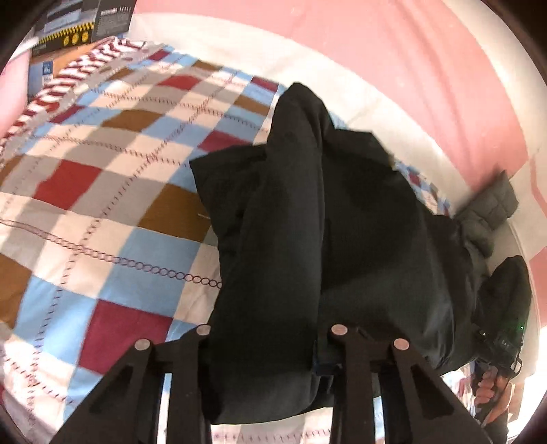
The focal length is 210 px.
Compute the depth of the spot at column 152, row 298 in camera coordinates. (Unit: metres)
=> 0.159 metres
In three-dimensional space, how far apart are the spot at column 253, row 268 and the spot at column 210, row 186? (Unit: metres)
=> 0.132 metres
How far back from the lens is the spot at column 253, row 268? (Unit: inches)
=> 3.9 inches
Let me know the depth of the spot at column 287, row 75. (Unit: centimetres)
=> 46.6 centimetres
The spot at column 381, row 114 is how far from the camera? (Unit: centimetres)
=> 51.7 centimetres
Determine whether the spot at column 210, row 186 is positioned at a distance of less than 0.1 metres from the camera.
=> no
